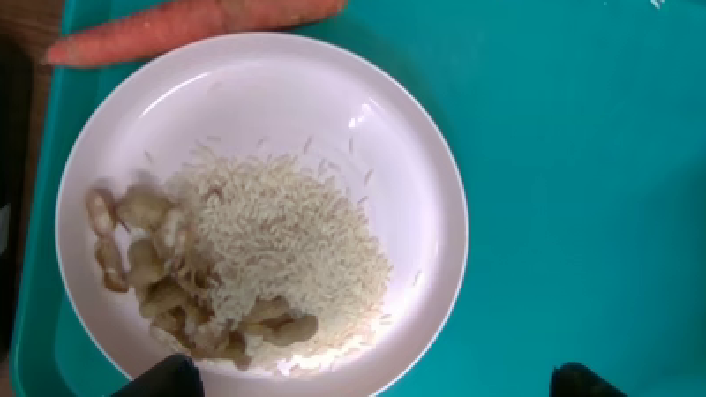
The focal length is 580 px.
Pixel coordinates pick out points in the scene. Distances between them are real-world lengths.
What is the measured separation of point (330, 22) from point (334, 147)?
0.190ft

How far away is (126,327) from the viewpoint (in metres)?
0.276

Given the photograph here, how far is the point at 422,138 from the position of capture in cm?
26.1

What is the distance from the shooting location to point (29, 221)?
10.83 inches

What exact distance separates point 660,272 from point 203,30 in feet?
0.848

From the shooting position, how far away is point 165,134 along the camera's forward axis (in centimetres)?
26.3

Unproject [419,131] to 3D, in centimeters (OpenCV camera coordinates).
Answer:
(3.0, -3.1, 25.9)

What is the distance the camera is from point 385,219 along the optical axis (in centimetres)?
27.8

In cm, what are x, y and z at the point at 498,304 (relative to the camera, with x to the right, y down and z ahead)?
(7.6, 5.5, 29.8)

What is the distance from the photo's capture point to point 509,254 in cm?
29.2

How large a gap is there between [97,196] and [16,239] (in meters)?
0.048

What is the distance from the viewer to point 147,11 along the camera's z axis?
23.6 centimetres

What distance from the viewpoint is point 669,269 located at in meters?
0.299

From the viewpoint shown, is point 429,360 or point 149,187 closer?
point 149,187

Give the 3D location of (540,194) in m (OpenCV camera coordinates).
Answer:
(0.095, -0.002, 0.287)

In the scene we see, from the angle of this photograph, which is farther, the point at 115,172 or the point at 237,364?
the point at 237,364

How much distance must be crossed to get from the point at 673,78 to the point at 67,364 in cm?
33.5

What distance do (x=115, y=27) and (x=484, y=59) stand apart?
164 mm

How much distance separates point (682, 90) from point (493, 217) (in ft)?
0.377

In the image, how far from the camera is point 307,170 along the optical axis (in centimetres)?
27.0

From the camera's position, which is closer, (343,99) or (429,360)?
(343,99)

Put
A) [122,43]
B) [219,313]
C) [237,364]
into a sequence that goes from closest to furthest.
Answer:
[122,43]
[219,313]
[237,364]

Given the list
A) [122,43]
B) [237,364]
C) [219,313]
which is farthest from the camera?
[237,364]
